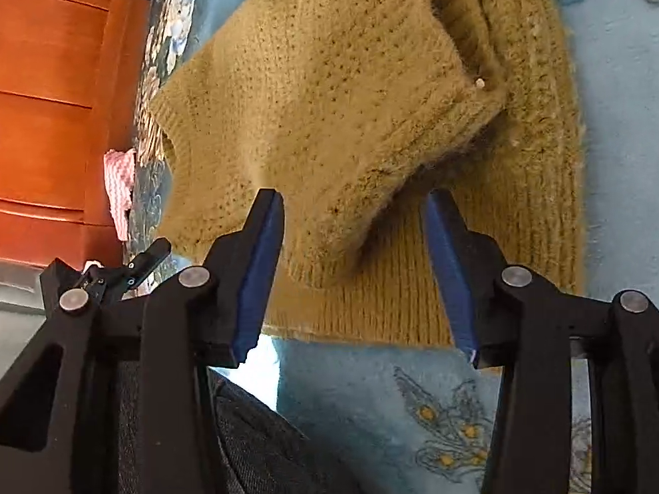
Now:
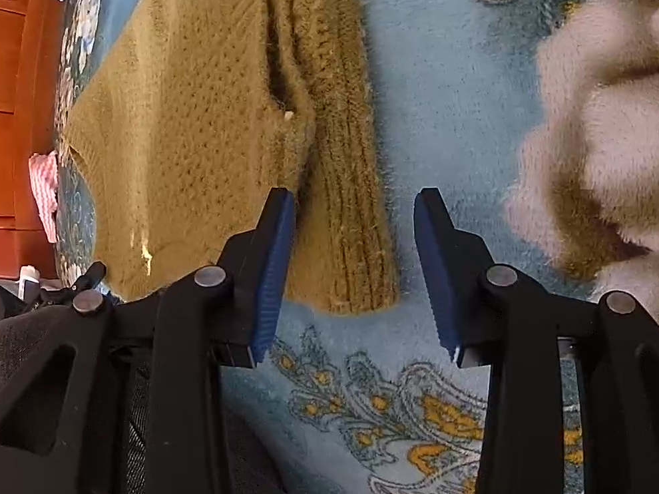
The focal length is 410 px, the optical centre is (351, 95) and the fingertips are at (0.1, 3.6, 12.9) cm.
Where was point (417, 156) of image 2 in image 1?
[633, 211]
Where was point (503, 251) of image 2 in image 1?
out of view
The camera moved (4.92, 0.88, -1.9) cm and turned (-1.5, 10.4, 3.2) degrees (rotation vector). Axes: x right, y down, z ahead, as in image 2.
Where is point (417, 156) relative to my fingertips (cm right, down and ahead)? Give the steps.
Same point in image 1: (633, 211)
Lens distortion: too large to triangulate
Estimated depth ≈ 13.9 cm
Right of the camera = (x - centre x) × depth / focal length = (417 - 351) × 13.9 / 410 = 2.2 cm
Down from the camera = (y - centre y) × depth / focal length = (156 - 95) × 13.9 / 410 = 2.1 cm
From the fingertips = (right, down, depth) - fingertips = (2.2, 2.1, 13.9) - (0.1, 3.6, 12.9) = (2.1, -1.5, 1.0) cm
Between the fingers? maybe
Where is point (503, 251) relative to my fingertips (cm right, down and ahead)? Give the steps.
Same point in image 1: out of view, so can't triangulate
Estimated depth ≈ 11.2 cm
Right of the camera ≈ 4.6 cm
Down from the camera ≈ 4.7 cm
From the fingertips = (right, down, depth) - fingertips = (4.6, 4.7, 11.2) - (0.1, 3.6, 12.9) = (4.5, 1.1, -1.7) cm
Between the fingers? maybe
